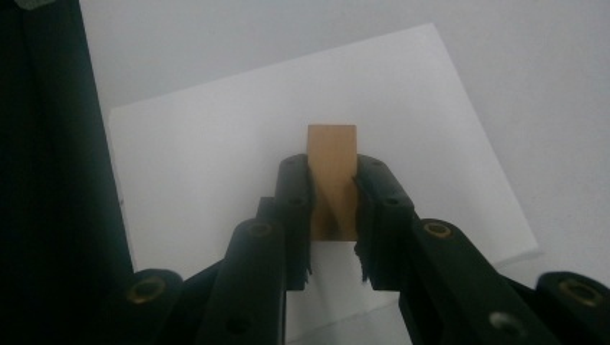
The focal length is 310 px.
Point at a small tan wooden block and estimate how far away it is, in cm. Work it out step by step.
Location: (331, 140)
Edges: (331, 125), (334, 238)
Size in the image = sqrt((334 - 331)**2 + (238 - 125)**2) = 113 px
Actual size ~ 3.4 cm
Distance from the camera = focal length * actual size / size in the image = 310 * 3.4 / 113 = 9.3 cm
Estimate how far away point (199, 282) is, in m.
0.066
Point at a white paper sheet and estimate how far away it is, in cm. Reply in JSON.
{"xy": [202, 140], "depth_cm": 12.6}
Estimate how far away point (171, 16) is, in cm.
13.8
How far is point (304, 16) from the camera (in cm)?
14.0
